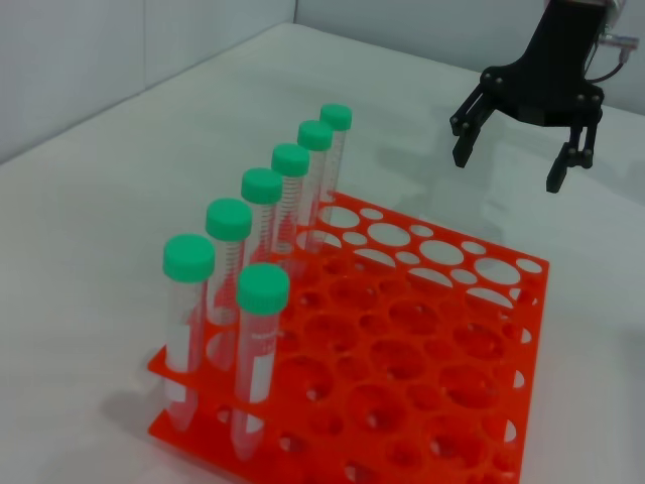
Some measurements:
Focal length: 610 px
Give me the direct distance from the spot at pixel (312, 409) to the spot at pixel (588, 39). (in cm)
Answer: 37 cm
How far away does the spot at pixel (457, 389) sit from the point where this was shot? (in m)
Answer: 0.32 m
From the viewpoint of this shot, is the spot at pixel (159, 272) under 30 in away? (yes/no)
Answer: Yes
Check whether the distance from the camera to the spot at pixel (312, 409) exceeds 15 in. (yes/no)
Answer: No
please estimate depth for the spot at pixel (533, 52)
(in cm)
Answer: 49 cm
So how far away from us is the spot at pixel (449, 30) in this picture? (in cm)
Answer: 87 cm
